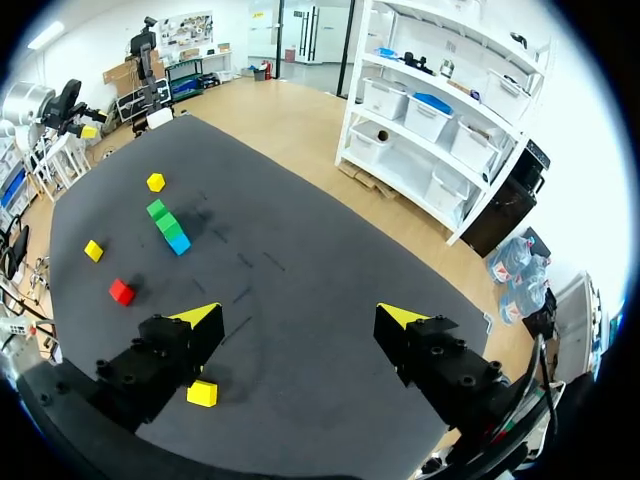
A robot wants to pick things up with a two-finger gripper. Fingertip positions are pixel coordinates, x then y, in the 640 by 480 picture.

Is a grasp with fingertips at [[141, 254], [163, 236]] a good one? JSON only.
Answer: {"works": false, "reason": "finger_hits_object"}

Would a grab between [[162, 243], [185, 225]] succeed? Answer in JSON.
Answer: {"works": true}

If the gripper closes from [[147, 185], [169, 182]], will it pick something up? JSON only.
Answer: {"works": true}

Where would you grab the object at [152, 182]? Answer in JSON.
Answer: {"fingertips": [[147, 191], [168, 178]]}

